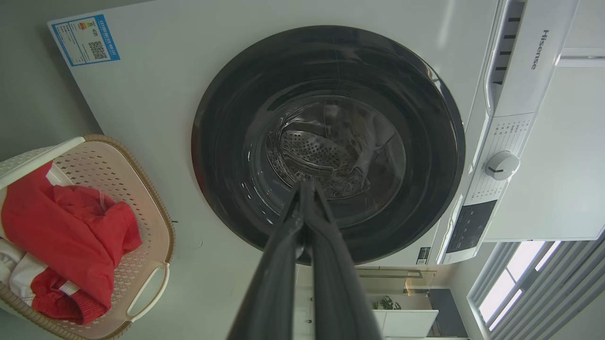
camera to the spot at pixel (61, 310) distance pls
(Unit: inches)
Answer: ~12.9 in
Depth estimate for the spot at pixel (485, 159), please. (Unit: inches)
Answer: ~17.6 in
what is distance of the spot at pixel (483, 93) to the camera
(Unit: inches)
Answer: ~15.0 in
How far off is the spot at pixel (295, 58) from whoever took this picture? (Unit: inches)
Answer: ~13.2 in
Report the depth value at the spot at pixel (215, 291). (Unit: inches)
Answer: ~33.9 in
